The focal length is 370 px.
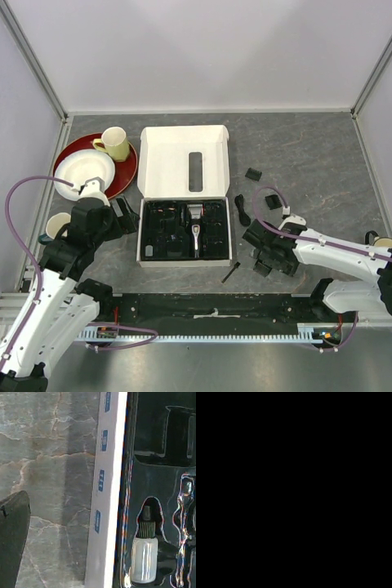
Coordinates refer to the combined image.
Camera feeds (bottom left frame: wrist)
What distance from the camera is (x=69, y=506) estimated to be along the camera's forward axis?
29.6 cm

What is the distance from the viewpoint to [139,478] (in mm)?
251

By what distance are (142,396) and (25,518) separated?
0.582ft

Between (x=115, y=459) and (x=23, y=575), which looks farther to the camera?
(x=23, y=575)

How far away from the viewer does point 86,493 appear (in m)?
0.299

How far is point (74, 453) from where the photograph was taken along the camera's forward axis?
29.3 cm

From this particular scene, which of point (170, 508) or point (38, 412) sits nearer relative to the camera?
point (170, 508)

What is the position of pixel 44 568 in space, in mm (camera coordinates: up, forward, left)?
(-61, 297, 42)

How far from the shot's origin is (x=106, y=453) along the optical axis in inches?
10.01

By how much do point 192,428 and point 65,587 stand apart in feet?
0.546

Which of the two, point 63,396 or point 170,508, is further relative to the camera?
point 63,396

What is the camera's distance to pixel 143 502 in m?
0.253

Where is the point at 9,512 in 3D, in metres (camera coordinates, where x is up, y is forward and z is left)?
(-0.007, 0.128, 0.030)

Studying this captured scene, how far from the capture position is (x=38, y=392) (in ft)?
0.921

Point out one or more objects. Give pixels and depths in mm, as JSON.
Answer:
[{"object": "small white bottle", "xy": [145, 555], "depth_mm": 259}]

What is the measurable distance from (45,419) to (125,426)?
7.4cm

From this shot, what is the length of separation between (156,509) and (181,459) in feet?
0.206

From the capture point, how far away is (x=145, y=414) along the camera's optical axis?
291mm
